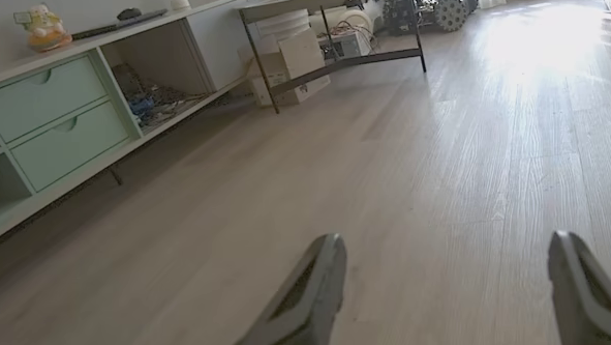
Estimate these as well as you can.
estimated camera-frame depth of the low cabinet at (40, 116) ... 1674 millimeters
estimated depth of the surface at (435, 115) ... 1733 millimeters
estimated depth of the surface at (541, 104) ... 1522 millimeters
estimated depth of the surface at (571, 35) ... 2106 millimeters
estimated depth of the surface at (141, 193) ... 1952 millimeters
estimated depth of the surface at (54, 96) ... 1710 millimeters
